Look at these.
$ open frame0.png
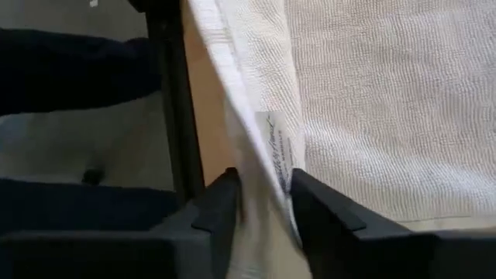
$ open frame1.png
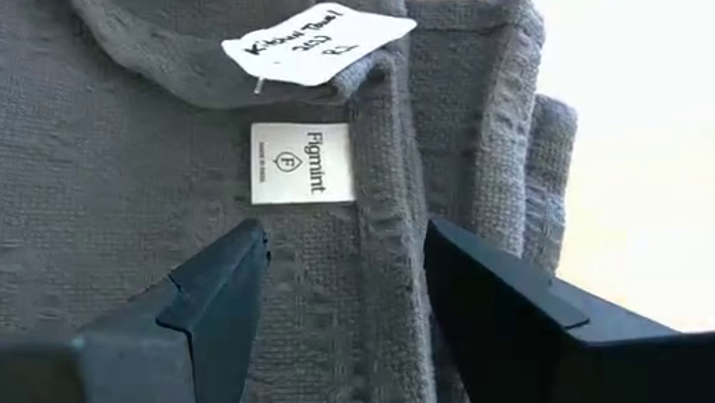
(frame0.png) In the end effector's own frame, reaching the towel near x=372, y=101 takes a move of 6.2 cm to the right, 2.6 cm up and 4.9 cm forward.
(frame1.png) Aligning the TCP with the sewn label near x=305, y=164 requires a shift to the left.
